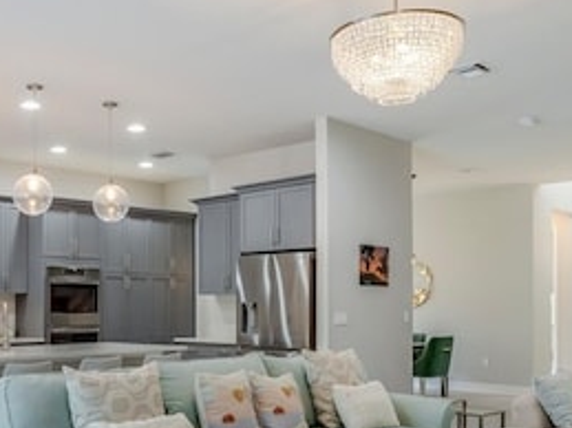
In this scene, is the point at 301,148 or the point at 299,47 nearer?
the point at 299,47

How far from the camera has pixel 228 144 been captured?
7492 mm

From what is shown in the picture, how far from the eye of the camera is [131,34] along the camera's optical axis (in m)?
4.30

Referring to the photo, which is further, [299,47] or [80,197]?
[80,197]

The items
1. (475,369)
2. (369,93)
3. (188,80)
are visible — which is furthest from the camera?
(475,369)

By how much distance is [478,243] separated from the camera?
10997mm

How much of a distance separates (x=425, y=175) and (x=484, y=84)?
3948 mm

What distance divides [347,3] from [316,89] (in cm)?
160

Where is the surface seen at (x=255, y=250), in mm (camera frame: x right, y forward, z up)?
(-328, 7009, -367)

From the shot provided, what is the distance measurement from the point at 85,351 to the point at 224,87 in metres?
2.36

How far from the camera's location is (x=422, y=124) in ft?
22.8

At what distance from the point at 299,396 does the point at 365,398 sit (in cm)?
42

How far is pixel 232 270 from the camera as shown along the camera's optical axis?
298 inches

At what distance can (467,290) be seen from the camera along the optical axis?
11011 millimetres

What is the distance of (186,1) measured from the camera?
389 cm

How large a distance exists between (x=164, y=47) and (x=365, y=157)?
2.91m

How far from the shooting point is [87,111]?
19.7 feet

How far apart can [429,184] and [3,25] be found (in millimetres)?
7467

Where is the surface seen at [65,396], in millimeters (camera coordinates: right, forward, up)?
(-1007, 3067, -830)

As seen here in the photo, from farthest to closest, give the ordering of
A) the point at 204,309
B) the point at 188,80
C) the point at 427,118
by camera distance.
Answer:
the point at 204,309 → the point at 427,118 → the point at 188,80

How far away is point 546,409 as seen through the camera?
4.72 meters

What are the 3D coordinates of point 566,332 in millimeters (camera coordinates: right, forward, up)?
(4127, 11392, -1823)
